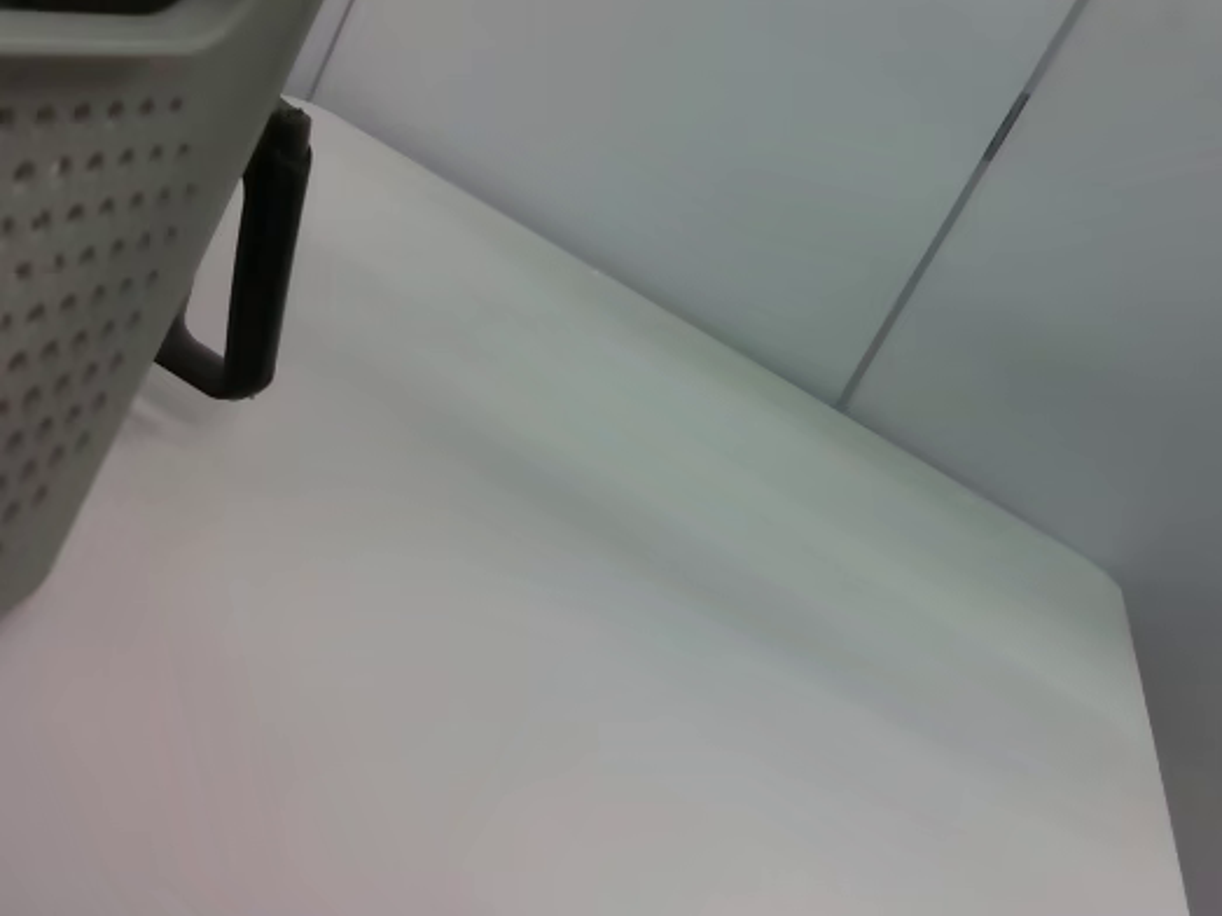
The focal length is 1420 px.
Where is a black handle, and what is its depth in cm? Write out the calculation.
Pixel: (276, 174)
Edge pixels: (203, 390), (312, 160)
Span in pixels = sqrt((312 - 203)^2 + (390 - 160)^2) = 255 px
Physical span: about 8.0 cm
Depth = focal length * physical span / span in pixels = 1420 * 8.0 / 255 = 44.5 cm
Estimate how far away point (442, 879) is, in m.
0.327
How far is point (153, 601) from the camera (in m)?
0.363
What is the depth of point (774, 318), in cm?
88.7
